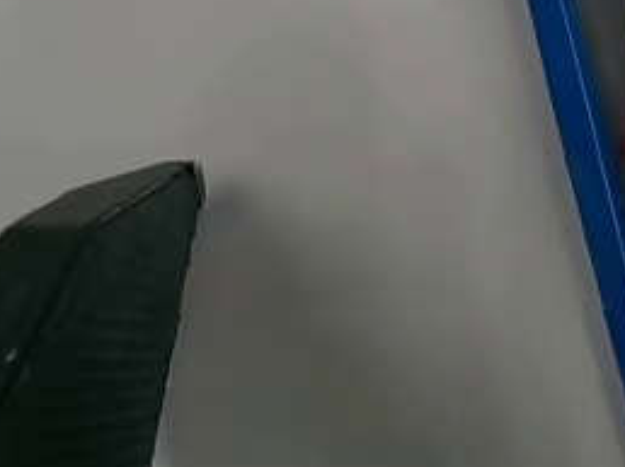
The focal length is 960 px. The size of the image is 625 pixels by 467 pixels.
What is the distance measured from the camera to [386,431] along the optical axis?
0.104 metres

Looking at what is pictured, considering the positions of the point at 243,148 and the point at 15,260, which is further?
the point at 243,148

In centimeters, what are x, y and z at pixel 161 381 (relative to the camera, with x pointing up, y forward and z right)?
(-1.3, 9.4, -1.4)

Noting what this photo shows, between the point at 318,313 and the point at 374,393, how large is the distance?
1.0 cm

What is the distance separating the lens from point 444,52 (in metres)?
0.110

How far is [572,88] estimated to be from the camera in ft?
0.342

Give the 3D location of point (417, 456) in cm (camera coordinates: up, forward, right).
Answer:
(-2.3, 10.3, 1.1)

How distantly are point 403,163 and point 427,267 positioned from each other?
0.012 m

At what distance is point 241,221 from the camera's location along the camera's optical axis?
110 mm

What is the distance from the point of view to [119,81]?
11.4 centimetres

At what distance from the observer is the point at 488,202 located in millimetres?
106

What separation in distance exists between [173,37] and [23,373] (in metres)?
0.056

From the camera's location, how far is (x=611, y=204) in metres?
0.101

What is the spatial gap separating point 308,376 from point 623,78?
0.048m

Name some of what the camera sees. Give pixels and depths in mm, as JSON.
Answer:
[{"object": "blue cutter", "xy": [623, 90], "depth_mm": 103}]

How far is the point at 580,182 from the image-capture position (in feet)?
0.338
